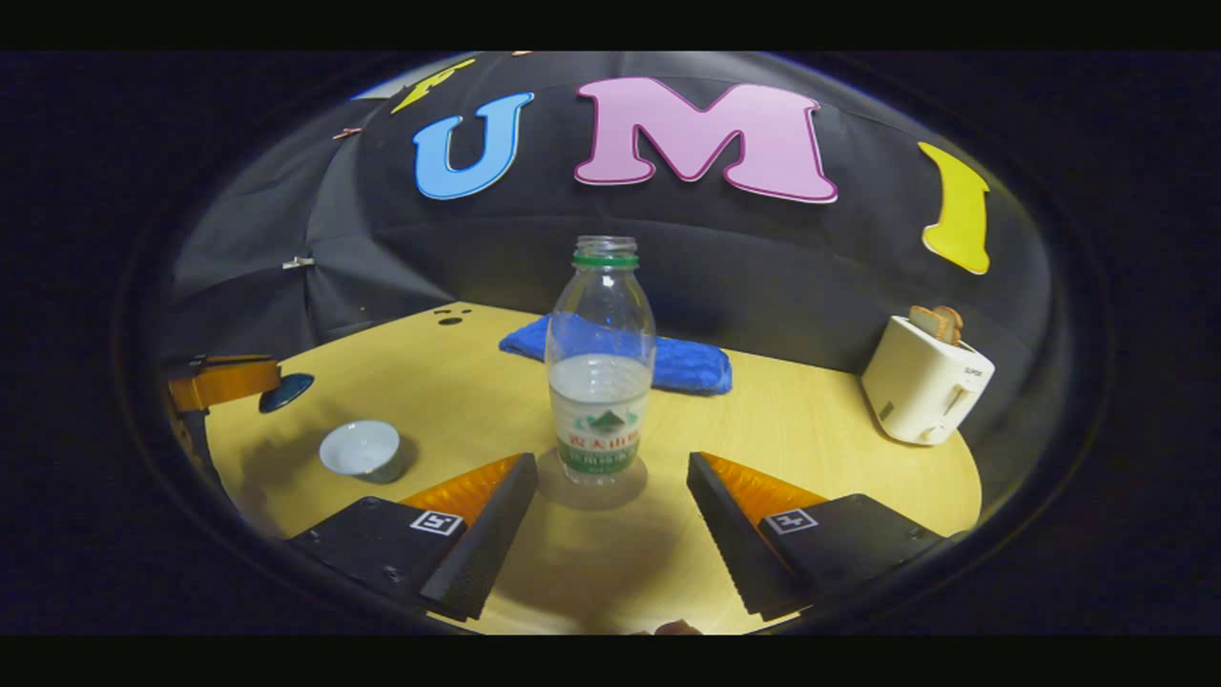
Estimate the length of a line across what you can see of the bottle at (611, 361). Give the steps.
Real span ≈ 6.1 cm
Opposite edges: (546, 361), (654, 361)
Apparent span = 654 − 546 = 108 px
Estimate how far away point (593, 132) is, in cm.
34.2
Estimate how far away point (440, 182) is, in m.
0.43
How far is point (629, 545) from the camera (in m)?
0.18
